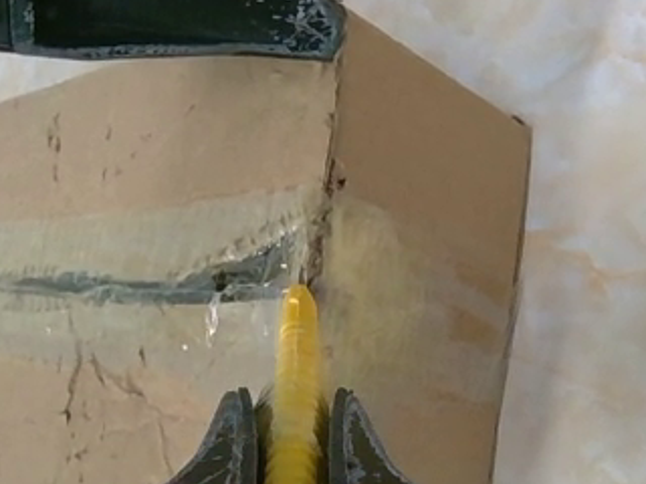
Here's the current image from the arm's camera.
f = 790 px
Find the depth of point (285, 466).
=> 0.114 m
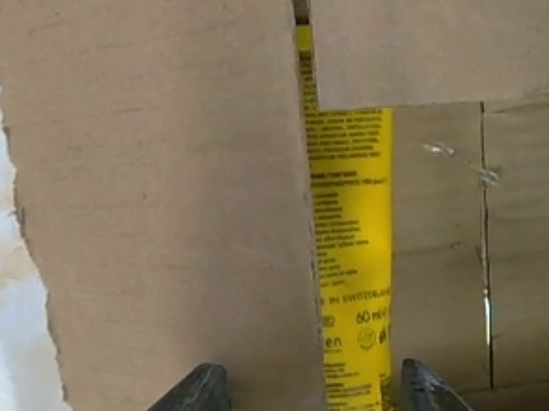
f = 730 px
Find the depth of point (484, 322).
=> 0.247 m
